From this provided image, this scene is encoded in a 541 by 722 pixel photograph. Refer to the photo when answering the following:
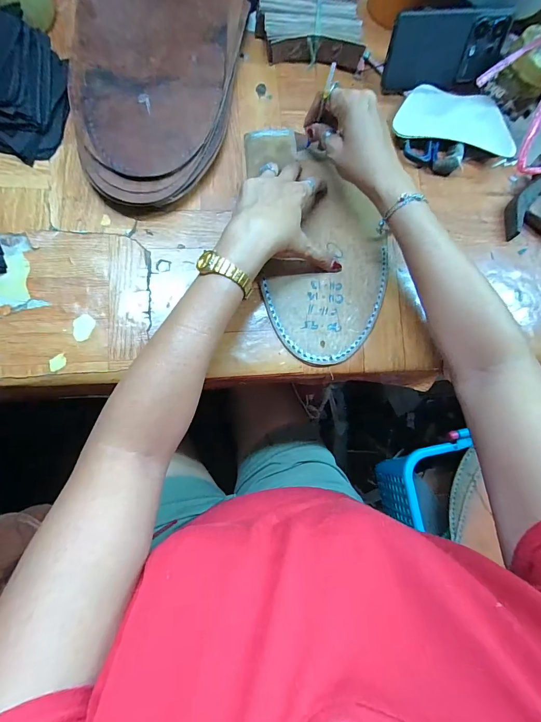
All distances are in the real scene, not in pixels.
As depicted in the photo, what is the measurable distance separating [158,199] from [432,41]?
0.417 meters

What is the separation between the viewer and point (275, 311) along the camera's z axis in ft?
1.315

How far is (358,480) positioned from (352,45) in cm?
99.2

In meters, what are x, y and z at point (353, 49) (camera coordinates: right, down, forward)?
(0.109, -0.410, 0.464)

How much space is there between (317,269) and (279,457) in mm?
290

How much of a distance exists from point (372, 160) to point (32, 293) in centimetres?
37.9

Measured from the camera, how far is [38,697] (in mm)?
165

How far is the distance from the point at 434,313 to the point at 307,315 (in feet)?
0.438

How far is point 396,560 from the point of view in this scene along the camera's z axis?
0.777 ft

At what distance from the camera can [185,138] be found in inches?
15.80

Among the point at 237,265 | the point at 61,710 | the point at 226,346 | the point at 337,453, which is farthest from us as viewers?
the point at 337,453

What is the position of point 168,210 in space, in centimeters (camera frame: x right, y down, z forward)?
(-11.9, -17.8, 41.5)

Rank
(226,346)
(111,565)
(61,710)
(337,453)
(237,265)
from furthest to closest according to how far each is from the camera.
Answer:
(337,453), (226,346), (237,265), (111,565), (61,710)

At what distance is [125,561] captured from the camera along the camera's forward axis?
0.233m

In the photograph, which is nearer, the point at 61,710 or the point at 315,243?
the point at 61,710

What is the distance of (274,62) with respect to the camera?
18.49 inches

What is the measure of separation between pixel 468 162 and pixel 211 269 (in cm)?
41.1

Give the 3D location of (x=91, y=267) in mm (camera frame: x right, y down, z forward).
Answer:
(-196, -102, 384)

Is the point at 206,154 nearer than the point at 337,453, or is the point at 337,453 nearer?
the point at 206,154

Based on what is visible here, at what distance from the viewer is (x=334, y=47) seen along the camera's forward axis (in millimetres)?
466

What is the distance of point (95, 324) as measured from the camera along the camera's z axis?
373 mm

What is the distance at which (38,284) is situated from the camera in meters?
0.374

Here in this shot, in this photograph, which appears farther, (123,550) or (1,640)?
(123,550)
